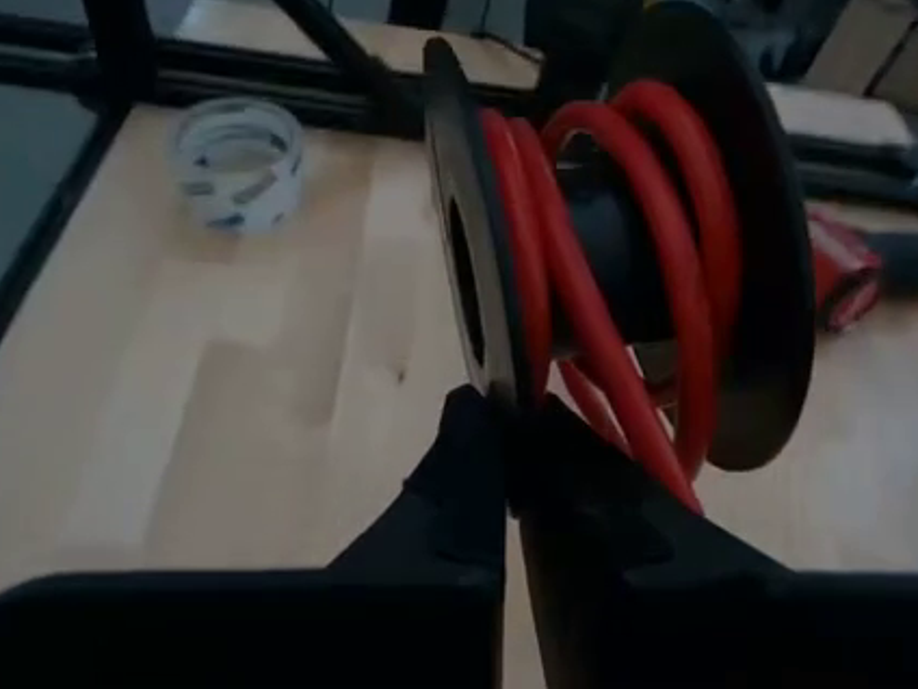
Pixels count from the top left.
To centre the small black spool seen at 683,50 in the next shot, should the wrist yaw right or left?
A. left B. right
B.

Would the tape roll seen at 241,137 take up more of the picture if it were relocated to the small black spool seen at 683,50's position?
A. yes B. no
A.

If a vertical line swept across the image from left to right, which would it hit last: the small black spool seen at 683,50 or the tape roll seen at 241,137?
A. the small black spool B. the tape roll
A.

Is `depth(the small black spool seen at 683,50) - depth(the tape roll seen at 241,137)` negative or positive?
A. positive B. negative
B.

